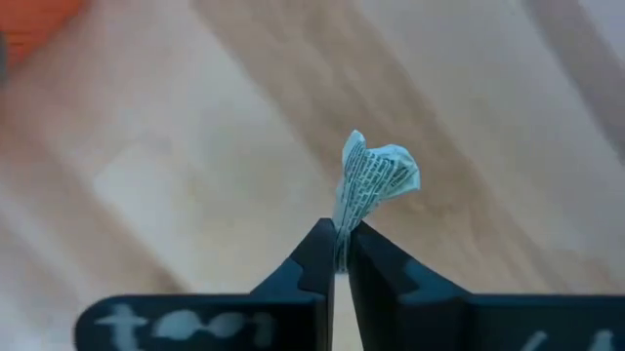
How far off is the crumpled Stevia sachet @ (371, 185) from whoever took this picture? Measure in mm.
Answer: 103 mm
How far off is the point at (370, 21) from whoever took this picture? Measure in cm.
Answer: 11.3 cm
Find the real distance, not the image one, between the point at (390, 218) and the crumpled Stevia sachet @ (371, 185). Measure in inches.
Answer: 1.3 in
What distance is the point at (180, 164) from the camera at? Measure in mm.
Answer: 133 mm
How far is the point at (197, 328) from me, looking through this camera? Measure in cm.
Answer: 3.5 cm
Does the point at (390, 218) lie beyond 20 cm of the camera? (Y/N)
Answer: N
